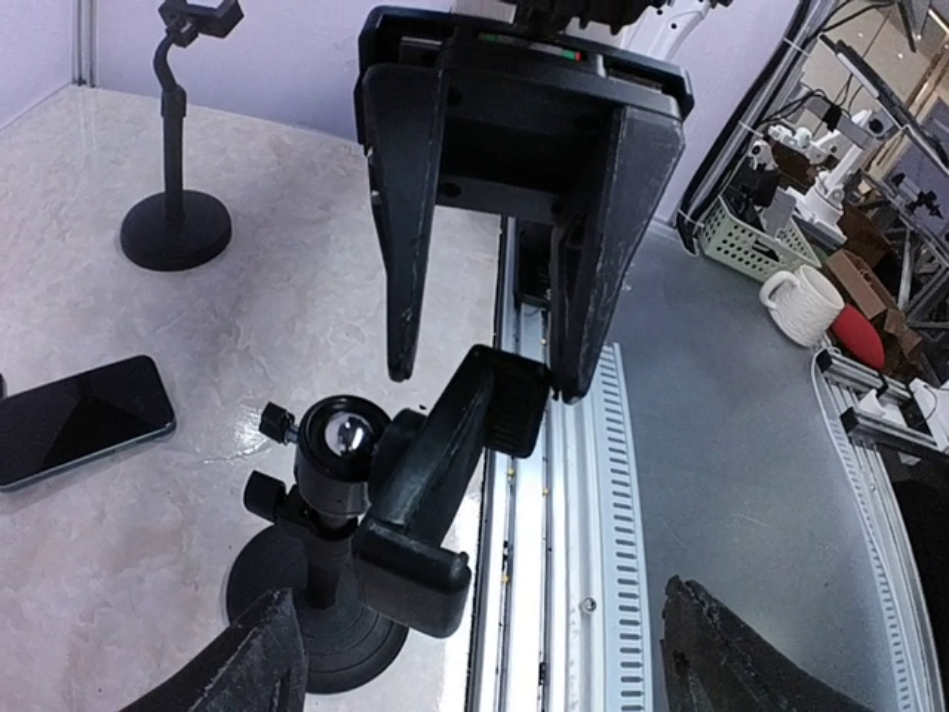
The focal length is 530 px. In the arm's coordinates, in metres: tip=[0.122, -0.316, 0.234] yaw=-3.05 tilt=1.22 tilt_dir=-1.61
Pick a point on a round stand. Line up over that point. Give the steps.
Round stand: at (350, 644)
Spot straight below the gripper: (469, 626)
Offset right in the picture ≈ -0.009 m
Offset up in the picture ≈ 0.035 m (measured parallel to the ground, though from here the point appears below the landing spot)
Picture right, in the arm's axes = (cos(yaw), sin(yaw)) = (cos(-3.05), sin(-3.05)) = (-0.996, -0.091)
Picture up, in the arm's axes = (-sin(yaw), cos(yaw)) = (0.091, -0.996)
Move = offset right × picture right + offset up × picture up = -0.009 × (-0.996, -0.091) + 0.035 × (0.091, -0.996) = (0.012, -0.034) m
New position = tip + move = (0.122, -0.316) + (0.012, -0.034) = (0.134, -0.350) m
Distance to move = √(0.012² + (-0.034)²) = 0.036 m
Already lined up (within 0.02 m)? 0.036 ≥ 0.02, so no
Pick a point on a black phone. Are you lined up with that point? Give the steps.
Black phone: at (64, 423)
Spot straight below the gripper: (469, 626)
Offset right in the picture ≈ -0.227 m
Offset up in the picture ≈ 0.134 m
Picture right, in the arm's axes = (cos(yaw), sin(yaw)) = (cos(-3.05), sin(-3.05)) = (-0.996, -0.091)
Picture up, in the arm's axes = (-sin(yaw), cos(yaw)) = (0.091, -0.996)
Move = offset right × picture right + offset up × picture up = -0.227 × (-0.996, -0.091) + 0.134 × (0.091, -0.996) = (0.238, -0.113) m
New position = tip + move = (0.122, -0.316) + (0.238, -0.113) = (0.360, -0.429) m
Distance to move = √(0.238² + (-0.113)²) = 0.263 m
Lined up (within 0.02 m)? 0.263 ≥ 0.02, so no
